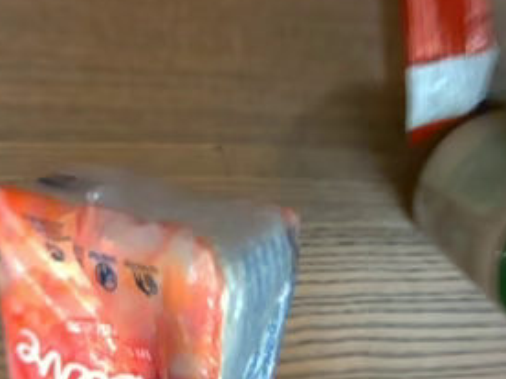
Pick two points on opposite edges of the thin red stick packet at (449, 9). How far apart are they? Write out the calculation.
Real span ≈ 2.8 cm
Edges: (405, 13), (490, 7)
Span in pixels = √((490 - 405)² + (13 - 7)²) = 85 px
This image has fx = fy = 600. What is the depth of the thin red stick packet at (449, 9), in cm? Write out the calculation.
Depth = focal length · real span / span in pixels = 600 · 2.8 / 85 = 19.8 cm
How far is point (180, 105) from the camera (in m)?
0.22
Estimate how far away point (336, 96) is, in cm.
22.3
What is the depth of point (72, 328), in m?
0.10
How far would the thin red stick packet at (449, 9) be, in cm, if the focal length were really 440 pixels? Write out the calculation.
Depth = focal length · real span / span in pixels = 440 · 2.8 / 85 = 14.5 cm
